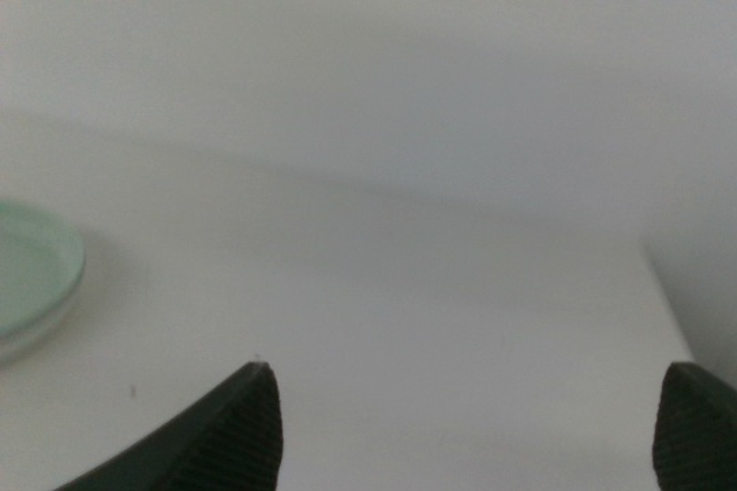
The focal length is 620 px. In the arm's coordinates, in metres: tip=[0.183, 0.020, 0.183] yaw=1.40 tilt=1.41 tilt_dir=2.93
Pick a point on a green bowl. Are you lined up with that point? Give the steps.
Green bowl: pixel (30, 274)
Spot straight below the gripper: below the image
Offset right in the image ≈ -0.236 m
Offset up in the image ≈ 0.250 m
Image right, in the arm's axes = (cos(yaw), sin(yaw)) = (cos(1.40), sin(1.40)) = (0.170, 0.985)
Image up, in the arm's axes = (-sin(yaw), cos(yaw)) = (-0.985, 0.170)
Move = offset right * image right + offset up * image up = -0.236 * (0.170, 0.985) + 0.250 * (-0.985, 0.170) = (-0.286, -0.190) m
New position = tip + move = (0.183, 0.020) + (-0.286, -0.190) = (-0.103, -0.170) m
Distance to move = sqrt((-0.286)^2 + (-0.190)^2) = 0.343 m
Lined up (within 0.02 m)? 0.343 >= 0.02, so no
